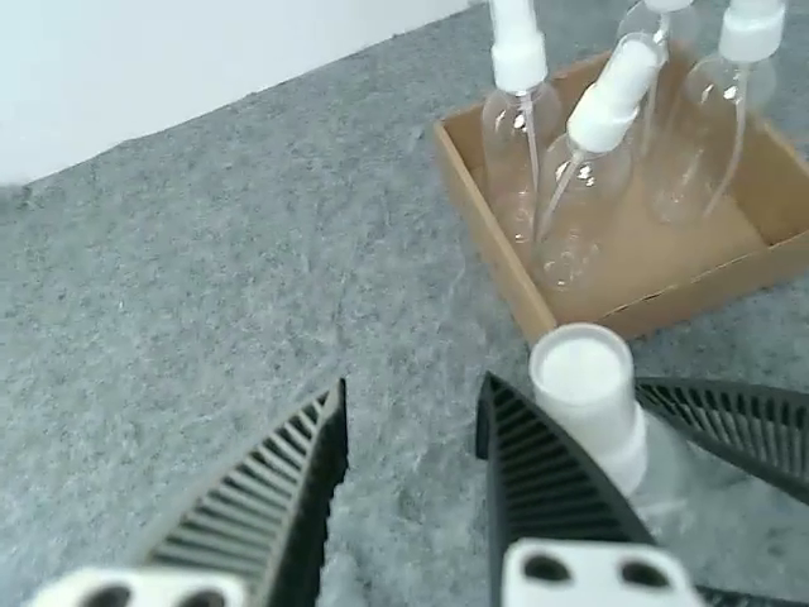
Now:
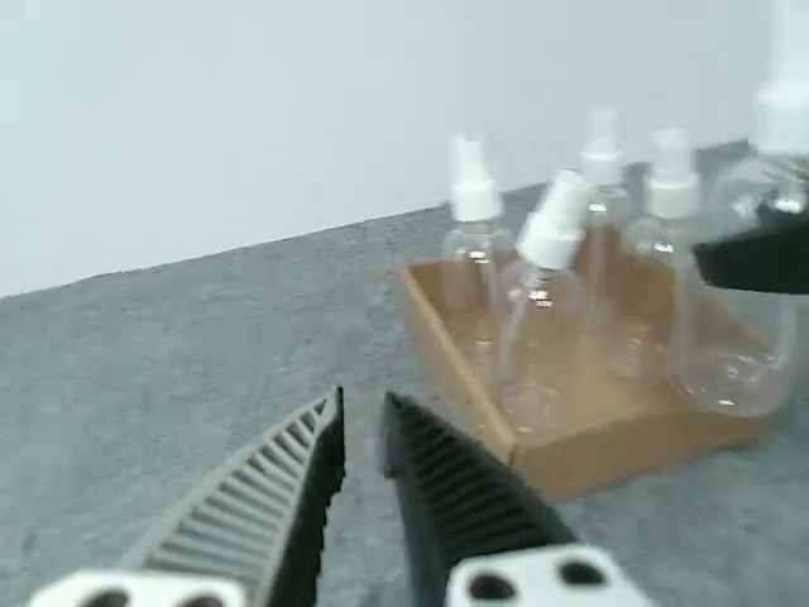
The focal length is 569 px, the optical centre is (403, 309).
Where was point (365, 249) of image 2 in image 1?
[392, 83]
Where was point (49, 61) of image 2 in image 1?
out of view
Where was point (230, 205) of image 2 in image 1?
[239, 35]
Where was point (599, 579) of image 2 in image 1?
on the gripper
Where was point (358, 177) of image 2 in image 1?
out of view
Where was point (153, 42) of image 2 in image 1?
out of view
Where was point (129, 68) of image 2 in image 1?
out of view
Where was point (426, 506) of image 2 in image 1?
on the gripper
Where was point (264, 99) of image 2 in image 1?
out of view
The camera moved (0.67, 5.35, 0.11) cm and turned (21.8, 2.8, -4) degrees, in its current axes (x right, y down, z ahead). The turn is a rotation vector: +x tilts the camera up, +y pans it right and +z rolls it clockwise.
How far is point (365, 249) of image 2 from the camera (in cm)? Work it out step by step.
Match in image 1: (392, 83)
Lens distortion: small
Corrected for the turn = (392, 83) rotated by (-21.8, -2.8, 4) degrees = (373, 309)
Shift in y = 309 − 249 = 60 px
Pixels from centre = 309 − 309 = 0 px
Depth = (focal length × move down − pixels from centre × move ahead) / shift = (569 × 5.35 − 0 × 0.11) / 60 = (3044.15 − 0) / 60 = 3044.15 / 60 = 50.7 cm
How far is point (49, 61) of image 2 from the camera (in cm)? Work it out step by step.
Match in image 1: out of view, so can't triangulate
Estimated depth ≈ 45.0 cm
